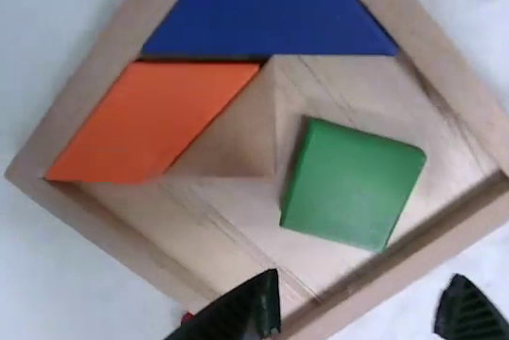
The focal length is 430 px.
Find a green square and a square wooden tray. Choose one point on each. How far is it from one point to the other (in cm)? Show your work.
Green square: pixel (352, 182), depth ≈ 12.7 cm
Square wooden tray: pixel (483, 223), depth ≈ 13.4 cm
Gap across the image ≈ 4.4 cm
Depth gap = 13.4 - 12.7 = 0.7 cm
Distance = √(gap across the image² + depth gap²) = √(4.4² + 0.7²) = 4.5 cm
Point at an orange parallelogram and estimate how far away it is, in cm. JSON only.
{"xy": [153, 117], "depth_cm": 11.9}
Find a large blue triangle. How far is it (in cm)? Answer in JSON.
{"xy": [266, 26], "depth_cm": 10.9}
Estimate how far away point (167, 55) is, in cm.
11.3
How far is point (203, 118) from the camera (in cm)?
11.9
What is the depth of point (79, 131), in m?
0.122
